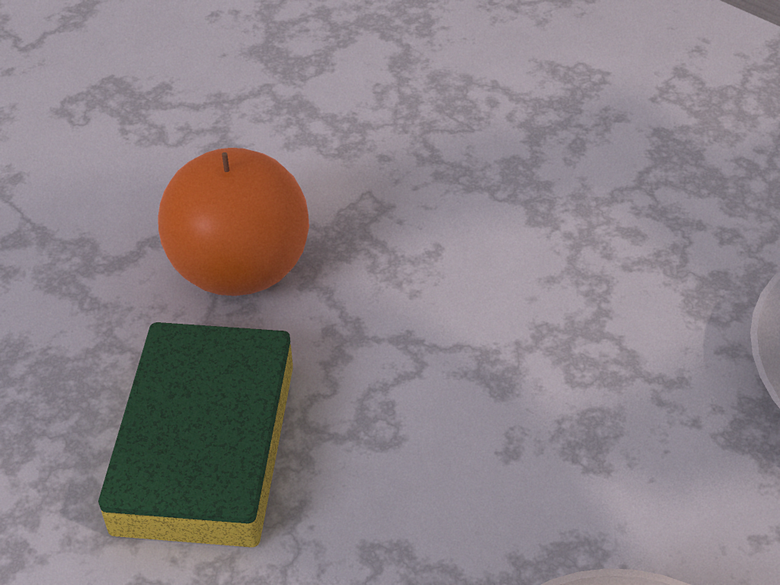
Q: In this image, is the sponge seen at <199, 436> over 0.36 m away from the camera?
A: yes
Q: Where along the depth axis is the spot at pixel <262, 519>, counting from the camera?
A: about 0.529 m
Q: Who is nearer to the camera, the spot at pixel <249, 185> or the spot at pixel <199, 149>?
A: the spot at pixel <249, 185>
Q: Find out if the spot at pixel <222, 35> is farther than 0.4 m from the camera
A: yes
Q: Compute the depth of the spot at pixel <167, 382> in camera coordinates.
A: about 0.555 m
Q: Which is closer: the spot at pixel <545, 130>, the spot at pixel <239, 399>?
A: the spot at pixel <239, 399>
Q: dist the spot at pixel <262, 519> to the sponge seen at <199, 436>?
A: about 0.045 m
